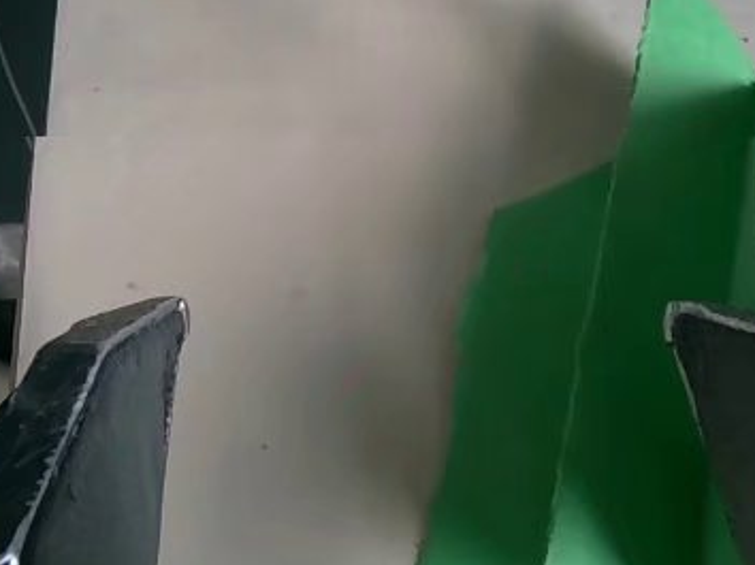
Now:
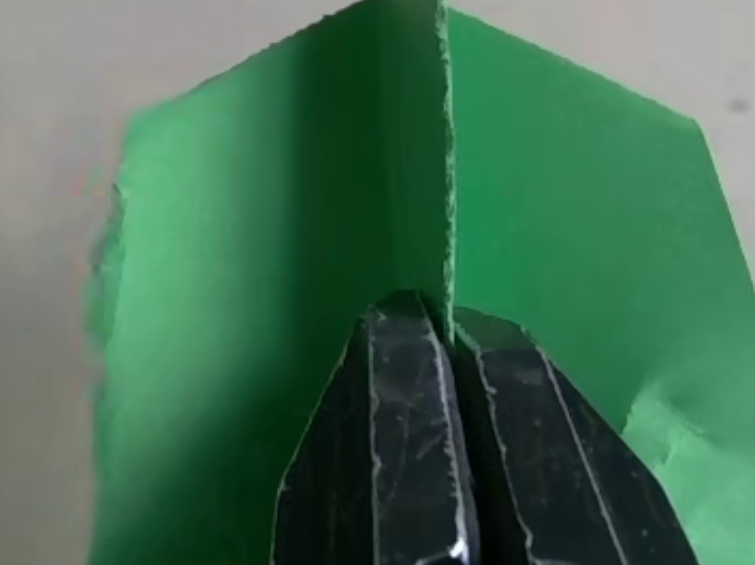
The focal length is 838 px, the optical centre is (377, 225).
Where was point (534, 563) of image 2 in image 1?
on the gripper
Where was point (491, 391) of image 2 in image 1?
on the gripper
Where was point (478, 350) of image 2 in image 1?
on the gripper
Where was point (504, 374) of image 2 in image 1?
on the gripper
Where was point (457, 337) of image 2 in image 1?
on the gripper
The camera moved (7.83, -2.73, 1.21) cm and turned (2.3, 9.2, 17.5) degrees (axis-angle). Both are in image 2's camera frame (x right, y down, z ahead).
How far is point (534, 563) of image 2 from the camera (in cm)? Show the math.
Match in image 1: it moves with the camera, so can't triangulate
Estimated depth ~ 5.7 cm
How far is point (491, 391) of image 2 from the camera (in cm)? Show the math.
Match in image 1: it moves with the camera, so can't triangulate
Estimated depth ~ 7.2 cm
